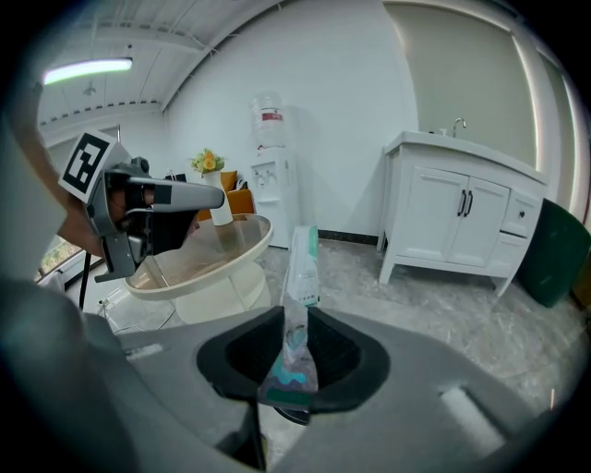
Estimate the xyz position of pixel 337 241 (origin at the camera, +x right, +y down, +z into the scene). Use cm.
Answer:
(38.6, 4.6, 129.2)

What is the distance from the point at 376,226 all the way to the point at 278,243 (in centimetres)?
87.5

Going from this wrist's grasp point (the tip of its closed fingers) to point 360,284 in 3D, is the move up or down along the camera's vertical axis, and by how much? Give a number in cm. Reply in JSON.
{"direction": "down", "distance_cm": 23.3}

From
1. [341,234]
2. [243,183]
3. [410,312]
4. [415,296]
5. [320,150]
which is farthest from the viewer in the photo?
[243,183]

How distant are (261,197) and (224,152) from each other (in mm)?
1051

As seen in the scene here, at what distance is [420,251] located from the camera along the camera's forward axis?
0.573 m

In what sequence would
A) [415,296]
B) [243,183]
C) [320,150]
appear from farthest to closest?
[243,183] → [320,150] → [415,296]

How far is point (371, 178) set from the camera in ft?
3.111

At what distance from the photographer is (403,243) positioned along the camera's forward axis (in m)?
0.608

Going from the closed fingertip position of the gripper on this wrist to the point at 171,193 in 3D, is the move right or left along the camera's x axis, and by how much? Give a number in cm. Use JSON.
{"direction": "left", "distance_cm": 11.2}

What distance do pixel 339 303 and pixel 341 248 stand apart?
0.574 metres

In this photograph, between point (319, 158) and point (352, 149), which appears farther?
point (319, 158)

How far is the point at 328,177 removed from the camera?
111.0 cm

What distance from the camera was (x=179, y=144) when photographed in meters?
1.974

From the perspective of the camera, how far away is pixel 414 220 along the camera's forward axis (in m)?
0.541

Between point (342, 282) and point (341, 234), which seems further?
point (341, 234)

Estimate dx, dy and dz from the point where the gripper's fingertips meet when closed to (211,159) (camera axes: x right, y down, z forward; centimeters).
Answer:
(-31.9, -34.7, 33.2)

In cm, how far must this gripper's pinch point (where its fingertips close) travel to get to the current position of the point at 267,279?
86.4

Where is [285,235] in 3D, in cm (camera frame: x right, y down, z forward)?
(-9.6, -1.4, 119.1)

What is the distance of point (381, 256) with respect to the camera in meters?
0.992

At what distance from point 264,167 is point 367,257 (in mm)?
1065

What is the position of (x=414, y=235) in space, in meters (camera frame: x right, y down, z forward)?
(0.575, -0.008, 0.564)

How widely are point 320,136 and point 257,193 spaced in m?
0.722

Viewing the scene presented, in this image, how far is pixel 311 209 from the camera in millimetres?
1308

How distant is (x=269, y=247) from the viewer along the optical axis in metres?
1.353

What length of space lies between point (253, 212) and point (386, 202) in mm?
1425

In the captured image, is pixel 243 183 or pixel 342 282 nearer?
pixel 342 282
